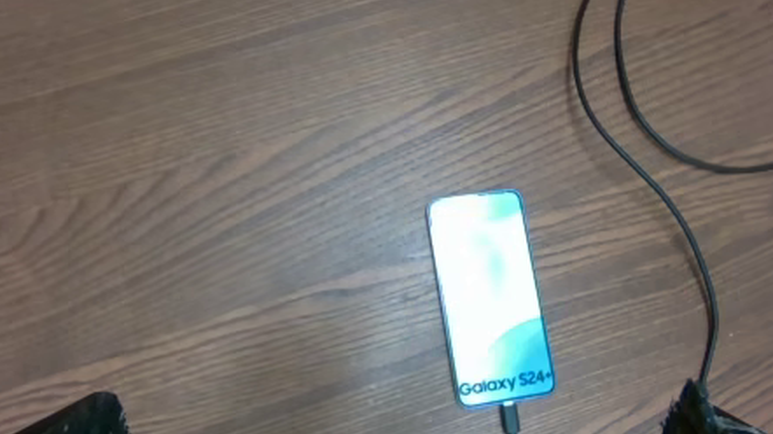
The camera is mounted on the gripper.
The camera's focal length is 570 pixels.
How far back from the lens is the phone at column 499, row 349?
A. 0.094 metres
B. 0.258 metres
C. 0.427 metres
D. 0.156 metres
C
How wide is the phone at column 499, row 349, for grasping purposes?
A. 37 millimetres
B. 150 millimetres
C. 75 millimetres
C
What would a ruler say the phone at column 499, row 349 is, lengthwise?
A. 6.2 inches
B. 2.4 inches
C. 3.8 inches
A
